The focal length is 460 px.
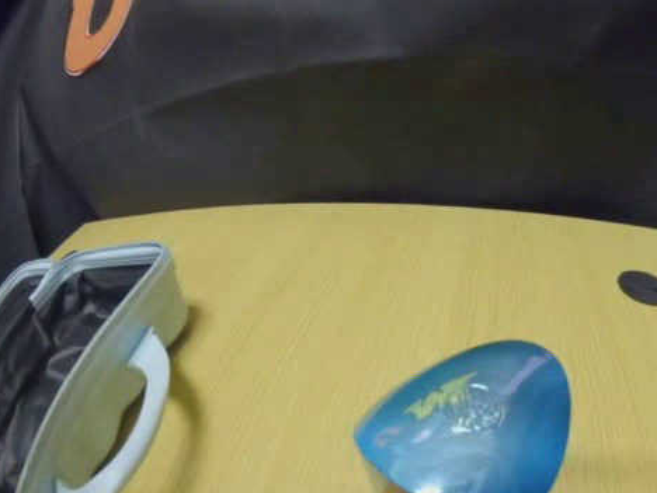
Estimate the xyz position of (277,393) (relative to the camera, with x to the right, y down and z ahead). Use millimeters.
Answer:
(-40, 111, 284)

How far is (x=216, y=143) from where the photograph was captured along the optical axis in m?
0.625

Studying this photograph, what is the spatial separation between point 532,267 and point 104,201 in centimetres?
79.3

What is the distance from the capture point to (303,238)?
0.494 m

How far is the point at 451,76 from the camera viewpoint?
444 mm

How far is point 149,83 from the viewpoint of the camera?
630 mm

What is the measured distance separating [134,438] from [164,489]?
61 mm

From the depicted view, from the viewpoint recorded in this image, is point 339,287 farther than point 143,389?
Yes

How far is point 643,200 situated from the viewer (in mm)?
427

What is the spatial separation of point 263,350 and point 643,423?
0.928 feet

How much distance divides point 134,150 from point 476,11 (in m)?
0.591

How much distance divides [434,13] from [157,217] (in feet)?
1.676

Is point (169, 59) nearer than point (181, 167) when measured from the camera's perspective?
Yes

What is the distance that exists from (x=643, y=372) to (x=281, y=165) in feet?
1.684

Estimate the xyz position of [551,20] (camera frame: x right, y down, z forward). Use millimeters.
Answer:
(202, -287, 362)

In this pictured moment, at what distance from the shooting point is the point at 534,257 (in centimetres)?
39.8

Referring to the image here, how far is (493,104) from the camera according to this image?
0.444 m

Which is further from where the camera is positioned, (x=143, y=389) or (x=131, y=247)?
(x=131, y=247)

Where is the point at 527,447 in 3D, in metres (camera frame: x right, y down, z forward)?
(0.034, 0.041, 0.064)

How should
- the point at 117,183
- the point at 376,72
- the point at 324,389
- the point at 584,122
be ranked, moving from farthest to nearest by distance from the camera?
the point at 117,183 → the point at 376,72 → the point at 584,122 → the point at 324,389

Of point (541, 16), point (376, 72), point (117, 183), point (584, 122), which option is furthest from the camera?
point (117, 183)

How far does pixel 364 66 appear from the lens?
1.555 feet

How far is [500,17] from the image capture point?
0.382 m
